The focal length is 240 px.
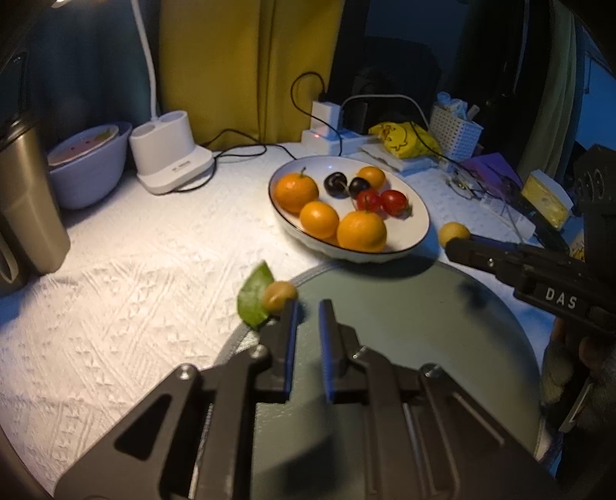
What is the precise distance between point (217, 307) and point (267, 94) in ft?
1.05

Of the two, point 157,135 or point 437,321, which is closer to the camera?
point 437,321

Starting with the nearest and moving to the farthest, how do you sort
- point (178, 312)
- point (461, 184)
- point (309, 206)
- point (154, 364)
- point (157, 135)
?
point (154, 364) → point (178, 312) → point (309, 206) → point (157, 135) → point (461, 184)

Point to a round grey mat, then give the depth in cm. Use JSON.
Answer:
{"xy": [404, 308], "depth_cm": 17.9}

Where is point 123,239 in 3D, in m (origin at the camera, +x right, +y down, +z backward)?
(-0.189, -0.010, -0.190)

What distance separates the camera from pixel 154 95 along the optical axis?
20.8 centimetres

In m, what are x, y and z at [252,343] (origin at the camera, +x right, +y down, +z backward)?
(-0.036, 0.063, -0.146)

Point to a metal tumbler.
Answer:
(23, 200)

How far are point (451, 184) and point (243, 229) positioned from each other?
369mm

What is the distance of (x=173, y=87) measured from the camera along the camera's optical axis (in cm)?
23.4

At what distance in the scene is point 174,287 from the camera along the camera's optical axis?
16.7 cm

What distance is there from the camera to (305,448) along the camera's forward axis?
0.333ft

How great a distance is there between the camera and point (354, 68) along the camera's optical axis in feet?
1.21

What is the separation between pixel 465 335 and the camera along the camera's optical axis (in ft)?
0.53

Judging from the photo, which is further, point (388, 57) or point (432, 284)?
point (388, 57)

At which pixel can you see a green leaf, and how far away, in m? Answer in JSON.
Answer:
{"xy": [254, 298], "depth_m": 0.162}

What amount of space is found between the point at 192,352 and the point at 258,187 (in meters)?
0.20

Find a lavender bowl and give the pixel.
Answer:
(89, 169)

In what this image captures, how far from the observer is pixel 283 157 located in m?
0.35

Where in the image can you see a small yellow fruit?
(280, 295)

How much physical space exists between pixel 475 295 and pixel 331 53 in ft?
1.25

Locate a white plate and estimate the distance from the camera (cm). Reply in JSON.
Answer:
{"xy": [418, 210], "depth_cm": 25.2}

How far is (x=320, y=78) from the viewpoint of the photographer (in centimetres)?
30.7
